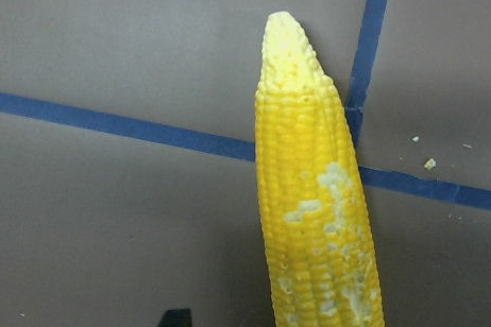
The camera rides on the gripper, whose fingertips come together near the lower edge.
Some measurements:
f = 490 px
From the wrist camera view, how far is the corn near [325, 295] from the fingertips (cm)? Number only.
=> 4.6
